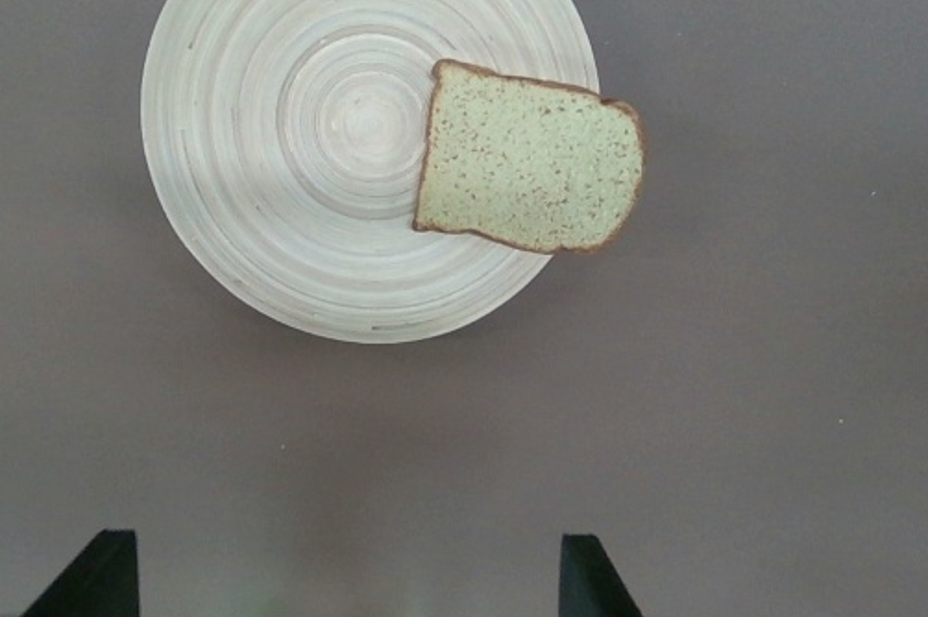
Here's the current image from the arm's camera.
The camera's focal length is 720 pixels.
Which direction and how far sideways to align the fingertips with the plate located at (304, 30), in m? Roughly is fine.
left by 0.05 metres
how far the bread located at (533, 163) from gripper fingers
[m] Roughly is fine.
0.34 metres
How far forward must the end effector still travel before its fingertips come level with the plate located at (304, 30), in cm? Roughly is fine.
33 centimetres
